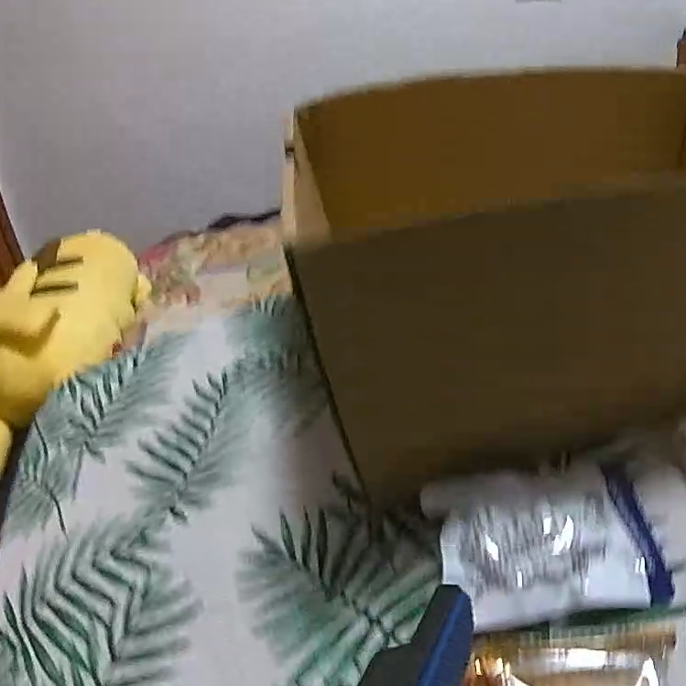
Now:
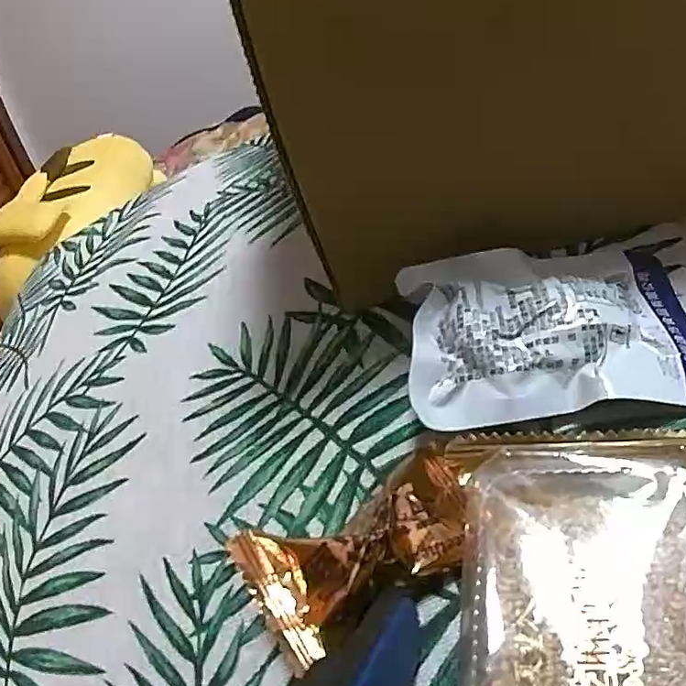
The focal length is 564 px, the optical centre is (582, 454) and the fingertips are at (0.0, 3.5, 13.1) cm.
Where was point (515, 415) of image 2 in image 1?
[522, 617]
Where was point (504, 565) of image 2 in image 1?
out of view
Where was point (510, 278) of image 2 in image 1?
[511, 498]
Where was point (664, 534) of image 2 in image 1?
out of view
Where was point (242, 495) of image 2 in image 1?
[304, 667]
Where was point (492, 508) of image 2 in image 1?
out of view
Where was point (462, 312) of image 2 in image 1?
[478, 533]
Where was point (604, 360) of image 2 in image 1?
[586, 572]
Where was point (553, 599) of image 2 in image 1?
out of view
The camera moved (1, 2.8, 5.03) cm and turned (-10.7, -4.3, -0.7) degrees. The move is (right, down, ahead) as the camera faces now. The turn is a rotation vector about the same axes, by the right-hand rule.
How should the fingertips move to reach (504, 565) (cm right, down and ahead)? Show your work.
Same point in image 1: out of view, so can't triangulate
Depth ≈ 11.1 cm
Right of the camera = (x - centre x) * depth / focal length = (504 - 582) * 11.1 / 564 = -1.5 cm
Down from the camera = (y - centre y) * depth / focal length = (565 - 454) * 11.1 / 564 = 2.2 cm
From the fingertips = (right, down, depth) - fingertips = (-1.5, 2.2, 11.1) - (0.0, 3.5, 13.1) = (-1.5, -1.3, -2.0) cm
Would the fingertips close on that exact spot? maybe
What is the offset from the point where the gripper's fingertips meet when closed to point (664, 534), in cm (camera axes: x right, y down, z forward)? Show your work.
Same point in image 1: out of view, so can't triangulate
Depth ≈ 11.6 cm
Right of the camera = (x - centre x) * depth / focal length = (664 - 582) * 11.6 / 564 = 1.7 cm
Down from the camera = (y - centre y) * depth / focal length = (534 - 454) * 11.6 / 564 = 1.6 cm
From the fingertips = (right, down, depth) - fingertips = (1.7, 1.6, 11.6) - (0.0, 3.5, 13.1) = (1.7, -1.9, -1.5) cm
Would the fingertips close on that exact spot? no
